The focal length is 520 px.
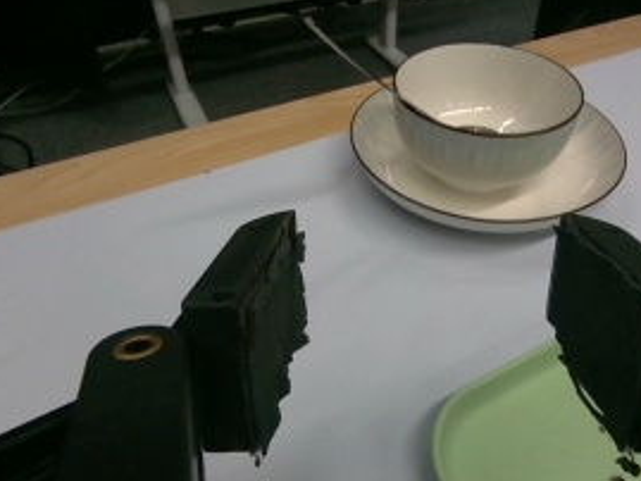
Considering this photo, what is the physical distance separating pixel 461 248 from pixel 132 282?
190mm

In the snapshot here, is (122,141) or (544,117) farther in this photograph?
(122,141)

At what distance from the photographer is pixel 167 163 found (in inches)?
16.50

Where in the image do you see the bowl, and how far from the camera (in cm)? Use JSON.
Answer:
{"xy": [487, 98], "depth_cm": 34.8}

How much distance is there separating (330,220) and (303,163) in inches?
2.59

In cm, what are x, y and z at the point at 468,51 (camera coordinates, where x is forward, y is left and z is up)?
(34.2, -10.1, 12.9)

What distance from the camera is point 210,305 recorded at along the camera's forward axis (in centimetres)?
7.4

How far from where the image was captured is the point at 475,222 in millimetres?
279

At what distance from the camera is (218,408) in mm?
79

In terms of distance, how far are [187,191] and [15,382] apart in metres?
0.150

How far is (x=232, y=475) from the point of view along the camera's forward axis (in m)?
0.221

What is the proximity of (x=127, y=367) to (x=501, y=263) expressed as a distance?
261 millimetres

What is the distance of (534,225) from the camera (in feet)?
0.917

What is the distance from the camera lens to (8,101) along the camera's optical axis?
176.4 centimetres

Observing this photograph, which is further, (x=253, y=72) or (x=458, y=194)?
(x=253, y=72)

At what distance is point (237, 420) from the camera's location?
3.11 inches

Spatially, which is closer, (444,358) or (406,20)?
(444,358)

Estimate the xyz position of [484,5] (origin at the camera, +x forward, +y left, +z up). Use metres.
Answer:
(2.243, -0.740, 1.057)
